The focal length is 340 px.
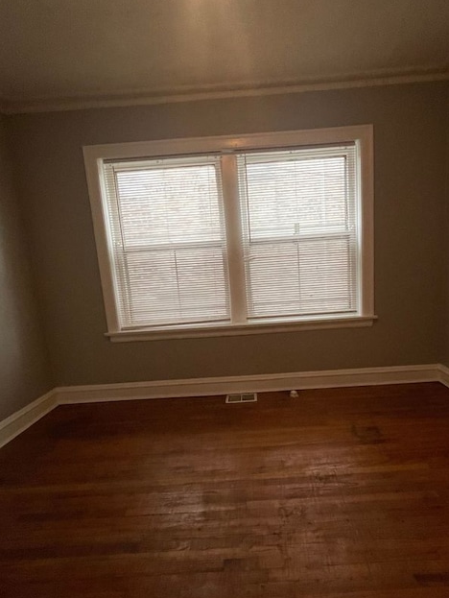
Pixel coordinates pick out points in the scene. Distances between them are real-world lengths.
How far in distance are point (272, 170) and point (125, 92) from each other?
1.36 meters

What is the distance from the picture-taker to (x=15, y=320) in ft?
9.76

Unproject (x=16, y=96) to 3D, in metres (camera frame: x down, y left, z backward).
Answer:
(-1.64, 1.69, -3.01)

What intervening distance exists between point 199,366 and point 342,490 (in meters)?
1.77

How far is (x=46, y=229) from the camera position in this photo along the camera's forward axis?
3222mm

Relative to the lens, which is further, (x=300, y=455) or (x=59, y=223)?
(x=59, y=223)

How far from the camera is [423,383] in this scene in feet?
9.93

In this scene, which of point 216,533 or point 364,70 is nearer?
point 216,533

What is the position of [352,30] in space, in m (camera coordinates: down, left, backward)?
(-1.74, -0.85, -2.28)

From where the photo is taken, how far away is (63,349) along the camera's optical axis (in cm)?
331

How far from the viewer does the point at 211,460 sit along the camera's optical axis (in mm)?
2160

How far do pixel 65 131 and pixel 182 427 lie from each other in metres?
2.71

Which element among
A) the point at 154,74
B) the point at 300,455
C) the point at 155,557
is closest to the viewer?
the point at 155,557

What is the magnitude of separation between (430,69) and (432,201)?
1.02 meters

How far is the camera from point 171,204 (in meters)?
3.12

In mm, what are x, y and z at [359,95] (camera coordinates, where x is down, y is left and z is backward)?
(-1683, -1136, -2879)

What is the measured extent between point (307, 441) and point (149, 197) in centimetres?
241

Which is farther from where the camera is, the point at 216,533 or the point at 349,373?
the point at 349,373

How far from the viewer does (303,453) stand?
6.94ft

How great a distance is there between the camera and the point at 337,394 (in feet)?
9.75

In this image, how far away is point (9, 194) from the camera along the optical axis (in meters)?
3.08

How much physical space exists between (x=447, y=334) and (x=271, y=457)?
81.5 inches

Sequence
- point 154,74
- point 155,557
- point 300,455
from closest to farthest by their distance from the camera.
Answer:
point 155,557 → point 300,455 → point 154,74
